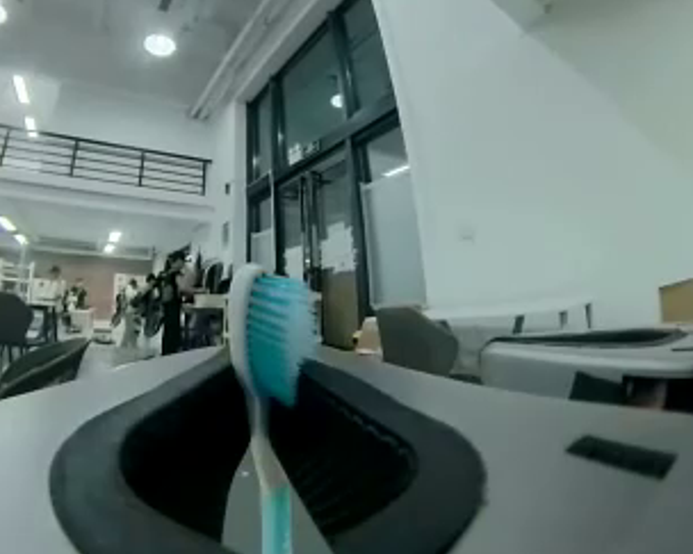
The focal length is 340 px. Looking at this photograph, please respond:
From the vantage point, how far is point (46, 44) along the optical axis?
3263 mm

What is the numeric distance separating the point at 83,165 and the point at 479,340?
5.571m

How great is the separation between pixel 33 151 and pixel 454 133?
18.644 feet

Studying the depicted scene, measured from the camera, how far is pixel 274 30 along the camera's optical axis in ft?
12.461

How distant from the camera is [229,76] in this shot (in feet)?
14.893

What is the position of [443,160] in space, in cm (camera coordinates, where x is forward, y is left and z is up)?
(233.8, -69.8, 77.4)

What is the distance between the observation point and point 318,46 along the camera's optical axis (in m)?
3.896

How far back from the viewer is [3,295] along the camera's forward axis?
1.746 metres

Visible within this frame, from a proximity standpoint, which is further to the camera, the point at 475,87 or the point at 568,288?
the point at 475,87

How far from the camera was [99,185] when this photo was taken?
4.124 meters

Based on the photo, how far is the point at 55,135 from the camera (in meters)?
3.723

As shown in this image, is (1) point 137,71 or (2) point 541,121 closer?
(2) point 541,121

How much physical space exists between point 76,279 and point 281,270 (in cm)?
389.3

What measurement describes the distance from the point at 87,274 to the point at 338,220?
4.759 meters

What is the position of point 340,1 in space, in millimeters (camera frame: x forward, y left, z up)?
(3294, -101, 3239)

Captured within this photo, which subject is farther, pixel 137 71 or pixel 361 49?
pixel 137 71

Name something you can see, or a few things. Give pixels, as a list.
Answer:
- teal-and-white toothbrush [270, 393]

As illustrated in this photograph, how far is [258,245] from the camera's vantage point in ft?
16.286
